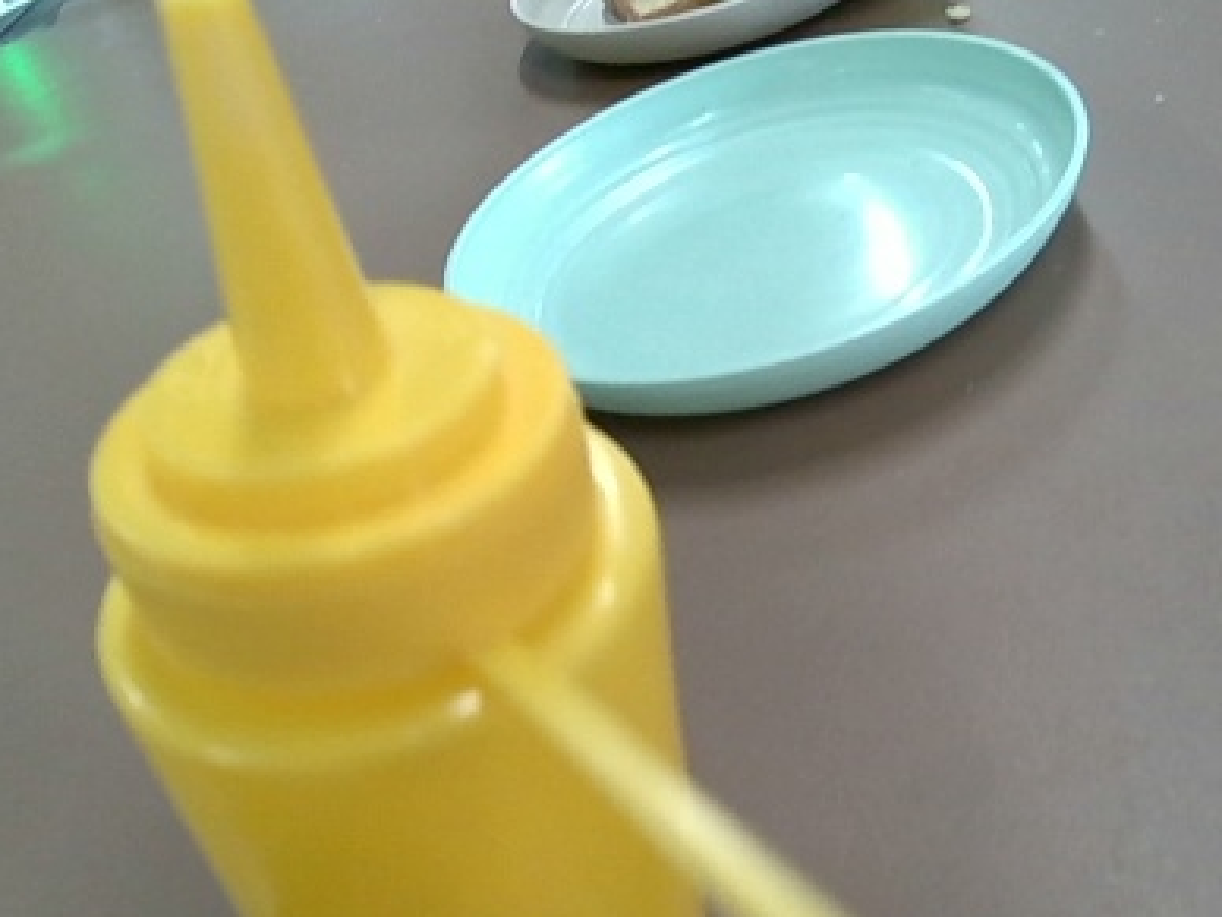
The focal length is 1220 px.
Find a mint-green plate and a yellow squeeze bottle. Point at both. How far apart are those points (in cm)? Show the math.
Mint-green plate: at (744, 237), depth ≈ 39.1 cm
Yellow squeeze bottle: at (360, 490), depth ≈ 8.4 cm
Offset in the image plane ≈ 10.5 cm
Depth offset = 39.1 - 8.4 = 30.7 cm
Straight-line distance = √(offset in the image plane² + depth offset²) = √(10.5² + 30.7²) = 32.4 cm
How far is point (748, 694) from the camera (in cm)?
26.0
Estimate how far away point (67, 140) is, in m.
0.69
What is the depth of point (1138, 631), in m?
0.24
